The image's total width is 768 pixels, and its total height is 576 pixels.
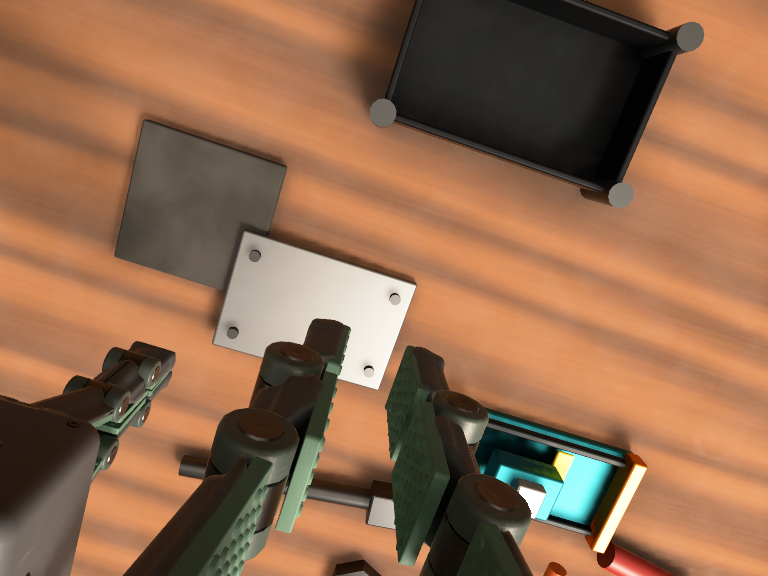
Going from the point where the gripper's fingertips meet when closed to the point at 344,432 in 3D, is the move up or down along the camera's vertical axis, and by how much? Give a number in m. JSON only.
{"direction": "down", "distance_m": 0.083}

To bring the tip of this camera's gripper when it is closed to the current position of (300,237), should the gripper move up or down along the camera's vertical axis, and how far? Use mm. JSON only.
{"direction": "up", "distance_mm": 69}

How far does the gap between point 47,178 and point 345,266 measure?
21.7 cm

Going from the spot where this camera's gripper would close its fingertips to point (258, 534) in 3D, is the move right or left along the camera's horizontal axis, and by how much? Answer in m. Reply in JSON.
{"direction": "left", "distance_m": 0.019}

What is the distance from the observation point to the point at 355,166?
1.268 ft

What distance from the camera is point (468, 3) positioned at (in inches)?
14.03

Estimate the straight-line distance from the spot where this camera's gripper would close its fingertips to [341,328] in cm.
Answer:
2.2

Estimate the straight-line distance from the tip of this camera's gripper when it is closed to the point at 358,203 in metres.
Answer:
0.244

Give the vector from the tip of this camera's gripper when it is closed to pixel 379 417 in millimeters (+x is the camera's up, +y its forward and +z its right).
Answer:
(-70, 269, 2)

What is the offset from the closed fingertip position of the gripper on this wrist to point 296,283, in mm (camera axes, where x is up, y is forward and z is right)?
(35, 228, -58)

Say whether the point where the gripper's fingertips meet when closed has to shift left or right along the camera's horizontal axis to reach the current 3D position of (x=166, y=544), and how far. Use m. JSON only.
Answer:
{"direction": "left", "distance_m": 0.027}

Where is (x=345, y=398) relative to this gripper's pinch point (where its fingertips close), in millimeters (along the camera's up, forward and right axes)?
(-54, 265, -25)

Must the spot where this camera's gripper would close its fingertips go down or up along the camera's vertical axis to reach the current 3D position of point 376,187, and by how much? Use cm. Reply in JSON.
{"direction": "up", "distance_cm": 10.3}

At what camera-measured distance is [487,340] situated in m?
0.420

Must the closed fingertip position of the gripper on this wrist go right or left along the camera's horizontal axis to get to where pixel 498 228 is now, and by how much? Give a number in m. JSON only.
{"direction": "right", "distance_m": 0.088}

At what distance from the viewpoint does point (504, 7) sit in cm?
35.7

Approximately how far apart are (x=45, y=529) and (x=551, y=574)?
36.3 centimetres

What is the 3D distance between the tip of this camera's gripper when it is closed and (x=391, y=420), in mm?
12

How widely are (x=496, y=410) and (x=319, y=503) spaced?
165 millimetres

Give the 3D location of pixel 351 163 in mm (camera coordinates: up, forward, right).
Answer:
(87, 386, -23)
